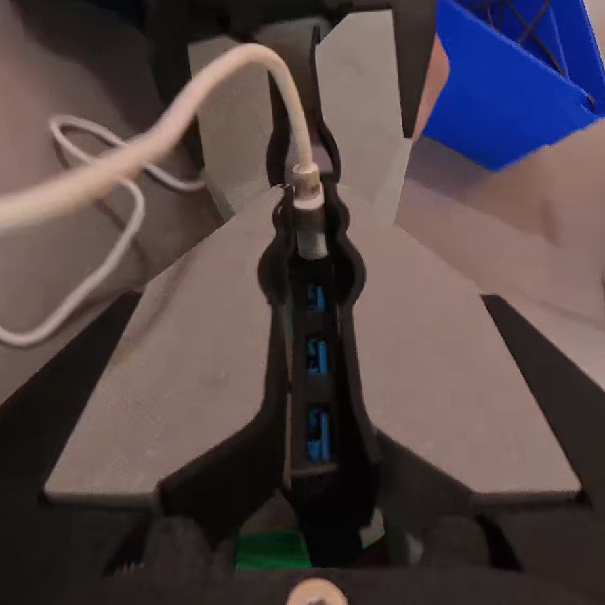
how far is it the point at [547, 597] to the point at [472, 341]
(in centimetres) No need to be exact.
4 centimeters
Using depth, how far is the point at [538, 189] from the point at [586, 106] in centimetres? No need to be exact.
Looks like 11 centimeters.
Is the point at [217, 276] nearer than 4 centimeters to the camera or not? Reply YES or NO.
NO
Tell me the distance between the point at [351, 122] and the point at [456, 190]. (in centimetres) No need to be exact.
Around 28 centimeters.
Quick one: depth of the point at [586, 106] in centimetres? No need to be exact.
38 centimeters, roughly.
